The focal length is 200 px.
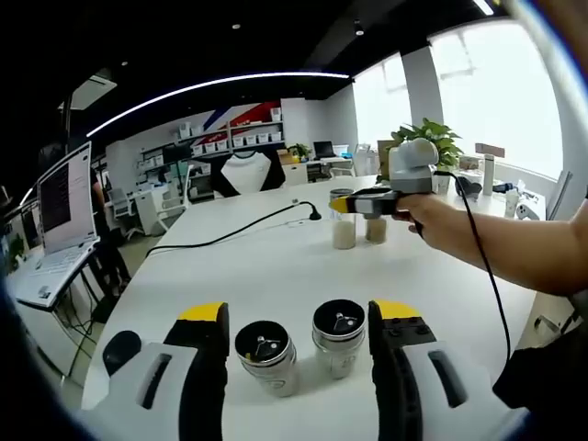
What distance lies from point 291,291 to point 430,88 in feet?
9.941

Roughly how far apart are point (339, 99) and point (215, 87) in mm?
3134

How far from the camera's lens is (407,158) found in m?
0.215

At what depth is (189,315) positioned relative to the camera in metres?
0.077

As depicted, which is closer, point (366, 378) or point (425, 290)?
point (366, 378)

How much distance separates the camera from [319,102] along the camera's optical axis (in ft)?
16.035

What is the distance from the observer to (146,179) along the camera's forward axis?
3.980 metres

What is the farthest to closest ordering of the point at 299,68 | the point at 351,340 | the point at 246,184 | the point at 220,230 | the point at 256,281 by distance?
the point at 299,68 > the point at 246,184 > the point at 220,230 > the point at 256,281 > the point at 351,340

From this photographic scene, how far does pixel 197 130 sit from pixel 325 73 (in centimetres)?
351.5

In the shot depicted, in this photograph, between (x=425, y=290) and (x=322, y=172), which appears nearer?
(x=425, y=290)

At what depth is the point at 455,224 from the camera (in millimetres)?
178

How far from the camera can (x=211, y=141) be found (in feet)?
14.640

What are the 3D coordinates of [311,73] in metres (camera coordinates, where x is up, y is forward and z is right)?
(2.849, 3.012, 0.230)

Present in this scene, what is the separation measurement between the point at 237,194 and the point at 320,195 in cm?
53.5

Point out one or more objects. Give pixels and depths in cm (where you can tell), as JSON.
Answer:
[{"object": "white table", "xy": [276, 276], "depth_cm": 34.4}, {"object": "black mouse", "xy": [119, 346]}]

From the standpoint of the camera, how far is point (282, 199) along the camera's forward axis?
0.872 metres

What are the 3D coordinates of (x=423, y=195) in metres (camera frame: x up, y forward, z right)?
(0.032, 0.221, 0.165)

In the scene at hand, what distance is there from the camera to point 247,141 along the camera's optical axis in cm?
461.3
